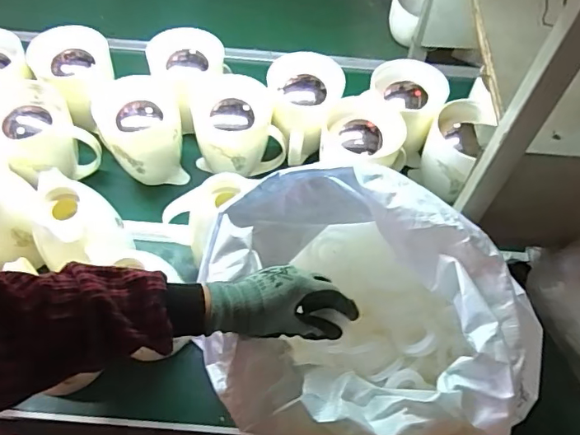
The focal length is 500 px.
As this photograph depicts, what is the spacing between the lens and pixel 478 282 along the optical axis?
1.882 feet

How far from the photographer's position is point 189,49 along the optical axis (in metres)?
1.012

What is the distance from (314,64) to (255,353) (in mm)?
663

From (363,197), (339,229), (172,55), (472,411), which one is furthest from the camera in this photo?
(172,55)

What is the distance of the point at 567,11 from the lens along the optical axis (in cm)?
52.4

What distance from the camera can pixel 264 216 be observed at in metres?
0.650

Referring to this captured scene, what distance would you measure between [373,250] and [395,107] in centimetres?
37.2

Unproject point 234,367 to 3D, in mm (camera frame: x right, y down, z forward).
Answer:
(-59, 159, 531)

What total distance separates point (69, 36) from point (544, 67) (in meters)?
0.871

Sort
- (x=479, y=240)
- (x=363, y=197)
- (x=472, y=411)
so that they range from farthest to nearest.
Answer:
1. (x=363, y=197)
2. (x=479, y=240)
3. (x=472, y=411)

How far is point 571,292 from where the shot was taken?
828 mm

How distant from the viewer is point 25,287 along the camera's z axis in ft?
1.431

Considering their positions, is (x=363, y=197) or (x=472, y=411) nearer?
(x=472, y=411)

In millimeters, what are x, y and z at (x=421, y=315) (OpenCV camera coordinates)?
(184, 136, 698)

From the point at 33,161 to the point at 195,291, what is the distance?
0.538 metres

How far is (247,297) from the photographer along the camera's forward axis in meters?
0.519

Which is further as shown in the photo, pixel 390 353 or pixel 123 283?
pixel 390 353

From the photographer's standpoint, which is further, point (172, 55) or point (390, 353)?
point (172, 55)

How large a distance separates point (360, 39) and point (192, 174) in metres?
0.603

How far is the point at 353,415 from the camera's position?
48.6cm

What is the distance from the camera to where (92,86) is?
960 millimetres

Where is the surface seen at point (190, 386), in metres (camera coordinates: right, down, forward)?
(-0.163, 0.278, 0.819)

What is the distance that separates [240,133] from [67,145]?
0.337 metres
